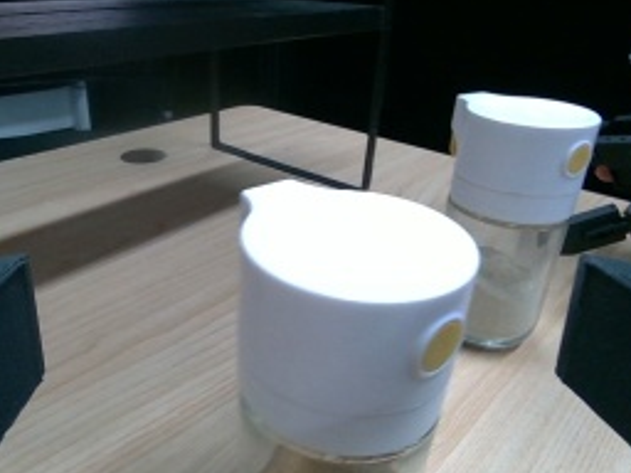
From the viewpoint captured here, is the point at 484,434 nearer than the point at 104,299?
Yes

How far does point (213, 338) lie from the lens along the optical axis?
0.27 m

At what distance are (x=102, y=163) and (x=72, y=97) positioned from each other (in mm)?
1311

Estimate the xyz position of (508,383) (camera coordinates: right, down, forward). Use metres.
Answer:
(0.088, 0.068, 0.261)

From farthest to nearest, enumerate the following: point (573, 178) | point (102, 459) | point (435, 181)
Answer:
point (435, 181)
point (573, 178)
point (102, 459)

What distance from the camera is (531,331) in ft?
0.95

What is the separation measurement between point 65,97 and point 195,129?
1204 mm

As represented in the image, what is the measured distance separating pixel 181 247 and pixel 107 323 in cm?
9.5

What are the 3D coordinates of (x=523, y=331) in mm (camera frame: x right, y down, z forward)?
(102, 47, 280)

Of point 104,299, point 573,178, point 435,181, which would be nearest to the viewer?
point 573,178

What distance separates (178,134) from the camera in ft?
1.98

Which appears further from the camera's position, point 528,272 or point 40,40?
point 528,272

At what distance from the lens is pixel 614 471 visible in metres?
0.22

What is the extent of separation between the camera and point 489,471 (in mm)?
212

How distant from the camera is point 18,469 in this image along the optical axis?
0.612ft

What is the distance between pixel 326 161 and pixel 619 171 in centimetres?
25.4

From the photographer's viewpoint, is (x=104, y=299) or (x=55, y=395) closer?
(x=55, y=395)

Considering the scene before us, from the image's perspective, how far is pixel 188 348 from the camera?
0.857 ft

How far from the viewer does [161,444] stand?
0.674ft

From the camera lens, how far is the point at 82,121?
5.421 ft

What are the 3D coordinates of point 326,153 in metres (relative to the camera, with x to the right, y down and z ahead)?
(0.009, -0.085, 0.558)

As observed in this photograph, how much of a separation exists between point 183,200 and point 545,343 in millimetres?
276

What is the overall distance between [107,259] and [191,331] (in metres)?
0.09
